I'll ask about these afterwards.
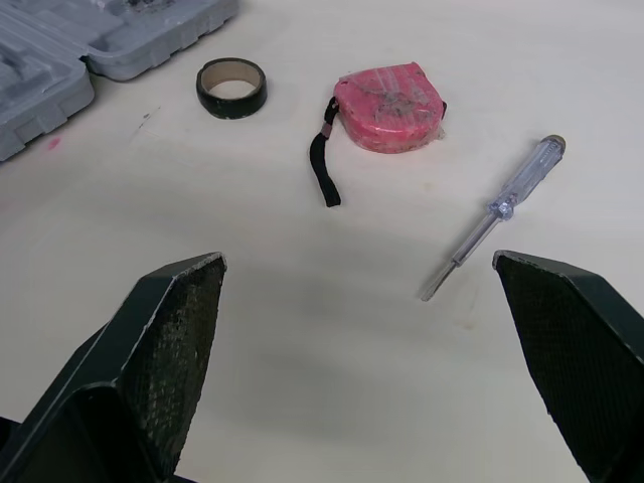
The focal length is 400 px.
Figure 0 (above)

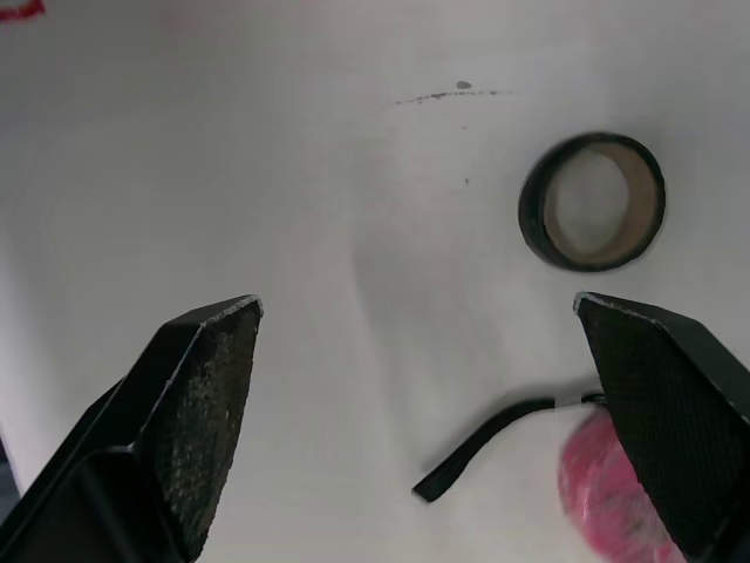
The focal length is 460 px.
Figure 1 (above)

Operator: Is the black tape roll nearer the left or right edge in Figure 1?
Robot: right
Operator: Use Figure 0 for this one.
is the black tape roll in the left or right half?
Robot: left
